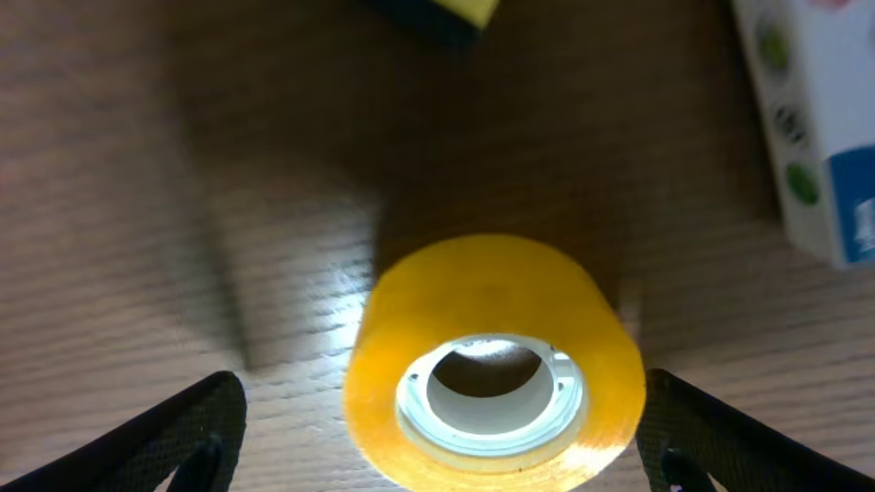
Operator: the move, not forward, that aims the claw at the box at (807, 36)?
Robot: Right 50 millimetres / up 72 millimetres.
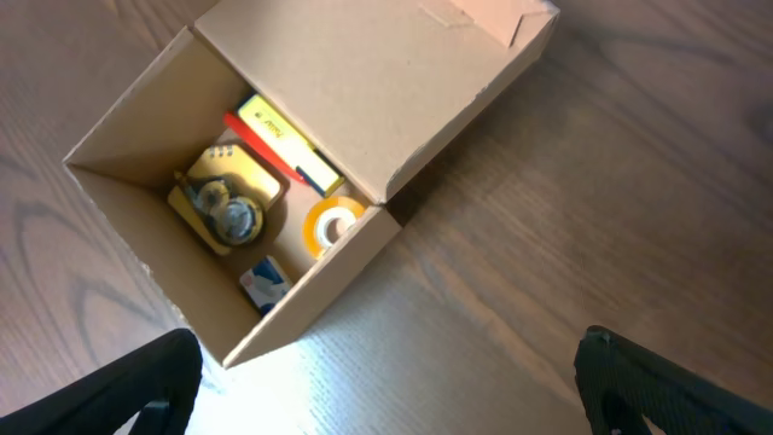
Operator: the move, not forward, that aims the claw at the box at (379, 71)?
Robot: Left 3 millimetres / up 51 millimetres.
